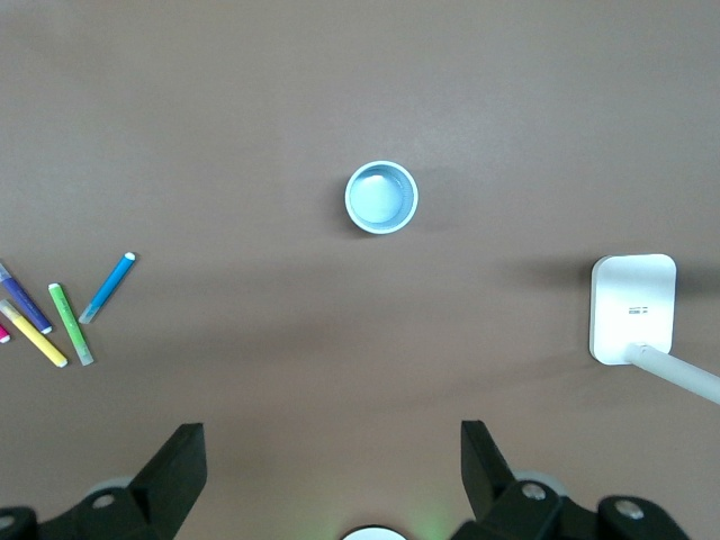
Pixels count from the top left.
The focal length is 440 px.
From where the picture was taken, point <293, 239> is about 0.65 m away.
In camera coordinates, point <213, 18> has a depth of 0.60 m.
The picture puts point <99, 105> at a depth of 0.62 m.
The camera's distance to point <659, 177> comes out to 0.63 m.
